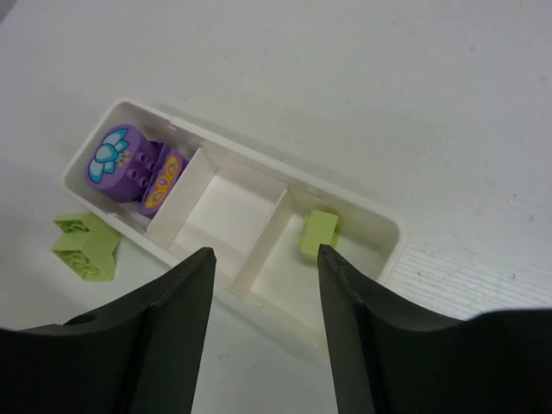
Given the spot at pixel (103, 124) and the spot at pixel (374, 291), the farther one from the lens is the spot at pixel (103, 124).
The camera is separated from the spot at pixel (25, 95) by 44 centimeters.
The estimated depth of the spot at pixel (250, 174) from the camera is 27 centimeters.
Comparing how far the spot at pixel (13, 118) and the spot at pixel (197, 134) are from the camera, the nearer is the spot at pixel (197, 134).
